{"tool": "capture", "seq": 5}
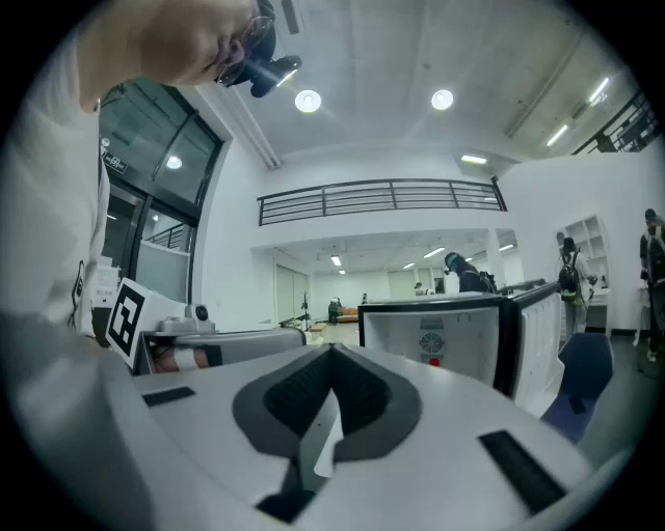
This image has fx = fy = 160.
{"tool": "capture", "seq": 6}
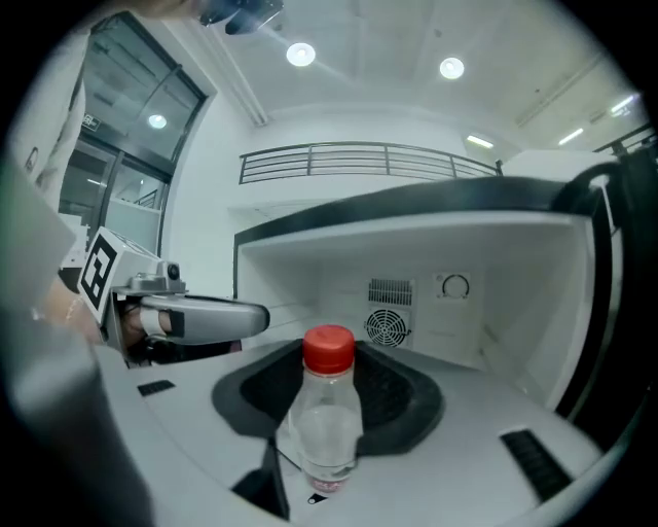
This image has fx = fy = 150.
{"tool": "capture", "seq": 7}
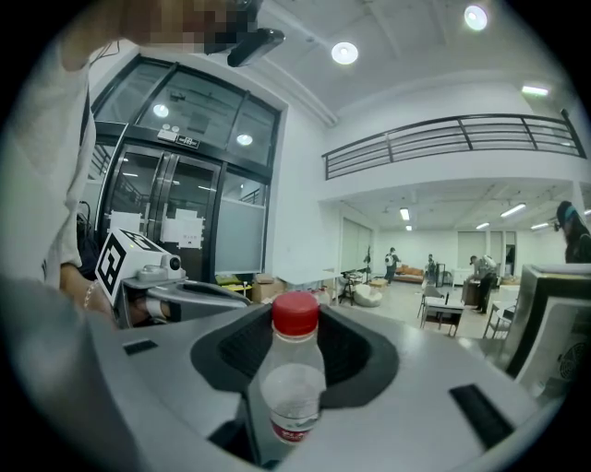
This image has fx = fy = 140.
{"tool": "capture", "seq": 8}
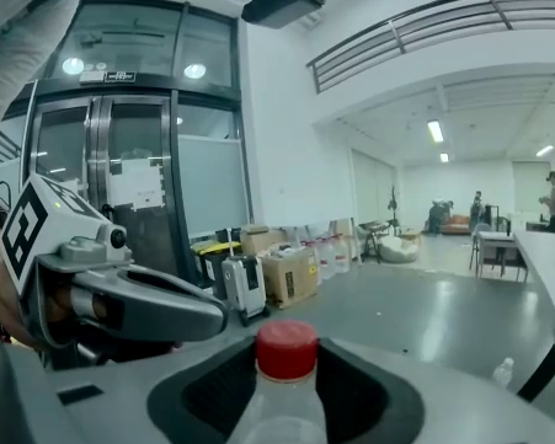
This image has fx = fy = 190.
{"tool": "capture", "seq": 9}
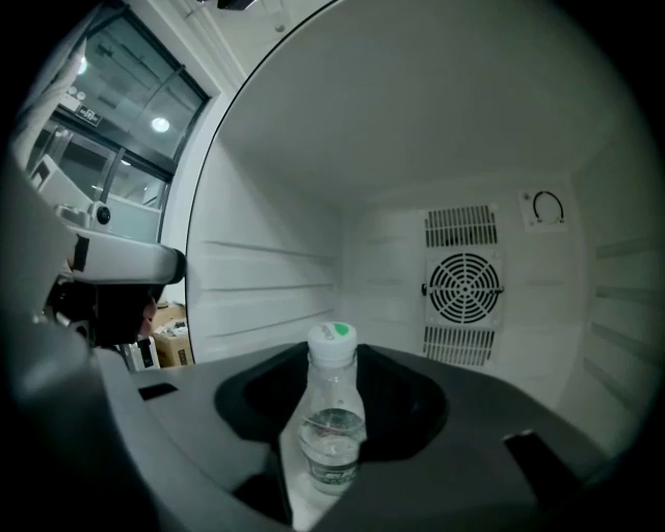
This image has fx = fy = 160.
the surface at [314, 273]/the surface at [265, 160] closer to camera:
surface at [265, 160]
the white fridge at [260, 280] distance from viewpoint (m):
0.15
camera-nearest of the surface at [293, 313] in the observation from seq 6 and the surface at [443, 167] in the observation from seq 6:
surface at [293, 313] in the observation from seq 6
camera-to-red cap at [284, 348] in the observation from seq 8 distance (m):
0.07
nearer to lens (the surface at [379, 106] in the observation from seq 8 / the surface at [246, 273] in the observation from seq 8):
surface at [246, 273] in the observation from seq 8
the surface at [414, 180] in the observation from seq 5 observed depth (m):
3.13
